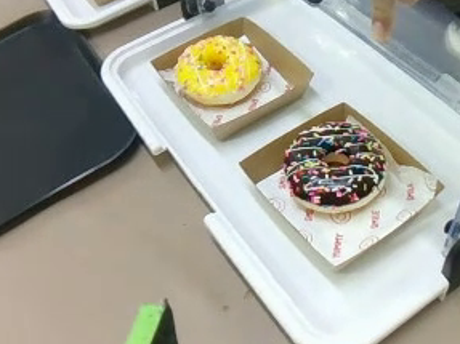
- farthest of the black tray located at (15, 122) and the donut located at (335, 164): black tray
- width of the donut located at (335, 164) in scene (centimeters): 9.1
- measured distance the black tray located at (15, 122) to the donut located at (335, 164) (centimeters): 39.3
